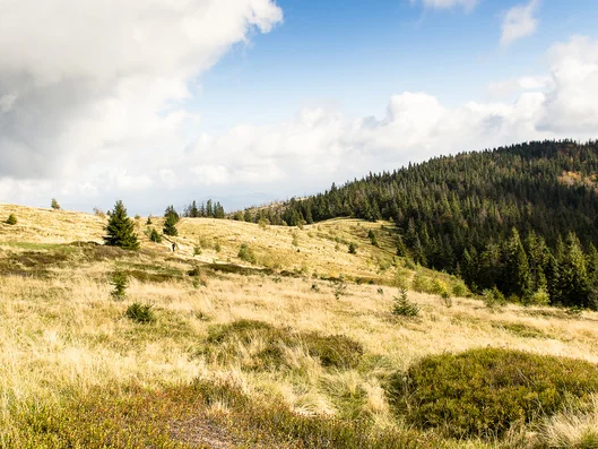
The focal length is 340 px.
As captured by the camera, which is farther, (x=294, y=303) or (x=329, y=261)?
(x=329, y=261)

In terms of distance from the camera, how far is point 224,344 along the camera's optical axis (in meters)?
8.40

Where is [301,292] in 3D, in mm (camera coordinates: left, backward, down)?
(-126, -23203, 4625)

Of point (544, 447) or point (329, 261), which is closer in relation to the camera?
point (544, 447)

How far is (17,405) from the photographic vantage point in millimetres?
3765

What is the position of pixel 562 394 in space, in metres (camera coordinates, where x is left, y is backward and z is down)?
(-4.38, -5.89, 2.84)

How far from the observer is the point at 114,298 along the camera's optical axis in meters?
13.1

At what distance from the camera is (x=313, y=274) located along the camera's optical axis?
2213 inches

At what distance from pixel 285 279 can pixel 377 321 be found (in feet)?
61.6

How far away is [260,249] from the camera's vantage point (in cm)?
6936

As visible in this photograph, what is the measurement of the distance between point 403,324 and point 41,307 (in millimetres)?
13107

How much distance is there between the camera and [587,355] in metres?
9.98

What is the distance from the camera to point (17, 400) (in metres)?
3.98

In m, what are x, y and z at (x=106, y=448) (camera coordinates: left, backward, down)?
(1.70, -2.96, 1.98)

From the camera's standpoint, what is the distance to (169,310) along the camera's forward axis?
12.0 m

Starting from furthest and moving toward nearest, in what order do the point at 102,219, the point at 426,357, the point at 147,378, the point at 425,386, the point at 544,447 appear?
the point at 102,219, the point at 426,357, the point at 425,386, the point at 147,378, the point at 544,447

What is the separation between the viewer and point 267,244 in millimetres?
74465

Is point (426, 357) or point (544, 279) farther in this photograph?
point (544, 279)

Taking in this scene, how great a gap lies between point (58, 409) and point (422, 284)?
57087 millimetres

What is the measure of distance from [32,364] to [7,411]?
2330mm

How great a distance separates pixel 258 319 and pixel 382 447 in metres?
8.07

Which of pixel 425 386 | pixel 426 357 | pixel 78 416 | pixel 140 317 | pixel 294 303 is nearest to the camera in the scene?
pixel 78 416

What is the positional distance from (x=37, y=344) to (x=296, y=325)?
7.10 m
